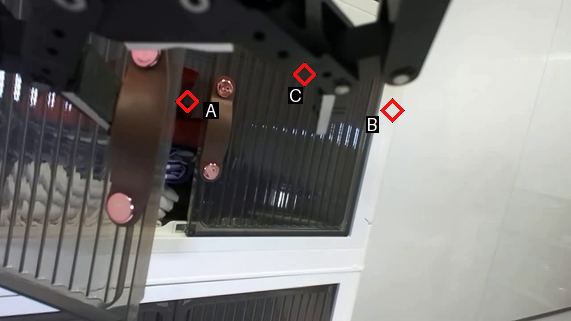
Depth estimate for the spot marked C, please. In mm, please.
326 mm from the camera.
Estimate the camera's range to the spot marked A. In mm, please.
The spot marked A sits about 373 mm away.
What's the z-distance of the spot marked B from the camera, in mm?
I'd say 382 mm.
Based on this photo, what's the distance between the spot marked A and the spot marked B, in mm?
~237 mm
